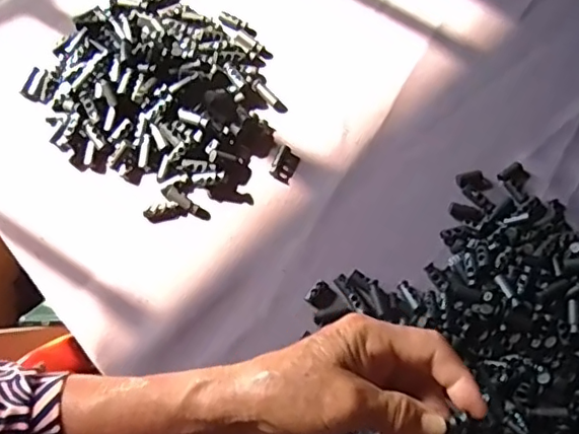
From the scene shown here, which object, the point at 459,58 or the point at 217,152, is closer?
the point at 217,152

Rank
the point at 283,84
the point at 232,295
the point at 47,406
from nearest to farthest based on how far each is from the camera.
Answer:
1. the point at 47,406
2. the point at 232,295
3. the point at 283,84

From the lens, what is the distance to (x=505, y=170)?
434 mm

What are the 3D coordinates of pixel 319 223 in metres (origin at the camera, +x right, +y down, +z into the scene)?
(0.022, 0.005, 0.424)

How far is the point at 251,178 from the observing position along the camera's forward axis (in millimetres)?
434

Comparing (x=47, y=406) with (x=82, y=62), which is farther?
(x=82, y=62)

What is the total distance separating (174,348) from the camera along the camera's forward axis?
396 millimetres

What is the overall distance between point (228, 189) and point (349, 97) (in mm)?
120

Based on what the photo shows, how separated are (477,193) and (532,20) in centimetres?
16.4

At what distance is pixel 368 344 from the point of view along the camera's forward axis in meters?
0.306

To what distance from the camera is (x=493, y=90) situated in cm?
45.6

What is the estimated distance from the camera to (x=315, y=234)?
1.385 feet

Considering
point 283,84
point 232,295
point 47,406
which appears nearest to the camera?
point 47,406

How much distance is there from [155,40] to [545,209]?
0.314m

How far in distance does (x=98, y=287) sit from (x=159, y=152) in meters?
0.105

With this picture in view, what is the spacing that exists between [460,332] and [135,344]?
21.8cm

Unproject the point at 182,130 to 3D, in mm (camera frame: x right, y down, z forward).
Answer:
(-78, -63, 423)

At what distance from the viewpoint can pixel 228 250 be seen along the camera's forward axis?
0.418 m

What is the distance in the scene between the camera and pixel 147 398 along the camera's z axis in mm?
308

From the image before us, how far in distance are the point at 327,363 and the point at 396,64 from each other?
0.269m

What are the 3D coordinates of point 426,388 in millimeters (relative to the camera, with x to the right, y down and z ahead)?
(76, 96, 327)

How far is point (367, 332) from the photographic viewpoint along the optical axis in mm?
308

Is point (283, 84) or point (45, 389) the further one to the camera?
point (283, 84)
